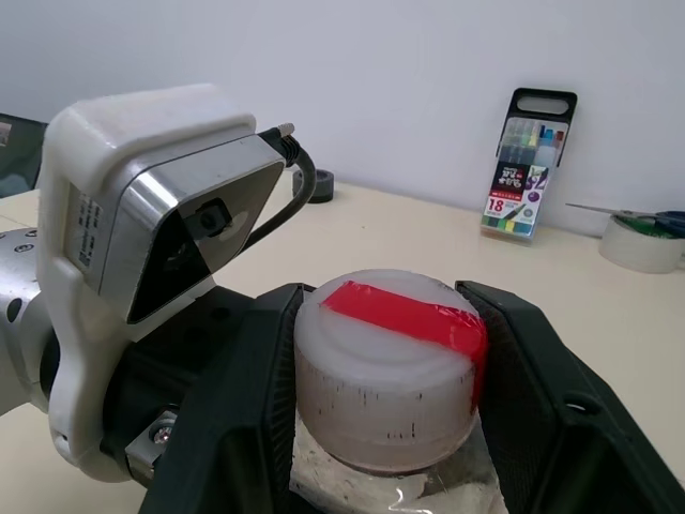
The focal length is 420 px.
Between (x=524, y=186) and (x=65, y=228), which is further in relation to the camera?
(x=524, y=186)

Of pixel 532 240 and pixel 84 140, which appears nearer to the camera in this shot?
pixel 84 140

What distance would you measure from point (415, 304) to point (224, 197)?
48mm

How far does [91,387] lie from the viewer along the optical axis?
0.388 feet

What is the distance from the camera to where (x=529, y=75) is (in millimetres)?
553

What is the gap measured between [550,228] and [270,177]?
0.59 m

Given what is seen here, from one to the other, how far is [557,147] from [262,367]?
57.5cm

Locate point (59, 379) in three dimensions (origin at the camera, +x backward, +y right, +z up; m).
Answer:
(-0.118, -0.078, -0.034)

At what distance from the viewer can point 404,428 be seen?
74 millimetres

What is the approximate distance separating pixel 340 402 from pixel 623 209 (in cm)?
62.3

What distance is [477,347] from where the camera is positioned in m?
0.08

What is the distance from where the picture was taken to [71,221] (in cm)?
9.2

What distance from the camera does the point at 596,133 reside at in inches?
21.26

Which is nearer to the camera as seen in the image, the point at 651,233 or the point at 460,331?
the point at 460,331

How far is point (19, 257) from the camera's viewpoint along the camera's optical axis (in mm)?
144

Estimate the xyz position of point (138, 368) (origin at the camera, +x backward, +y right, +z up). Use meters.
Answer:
(-0.122, -0.057, -0.032)

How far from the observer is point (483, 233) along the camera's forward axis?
574 mm
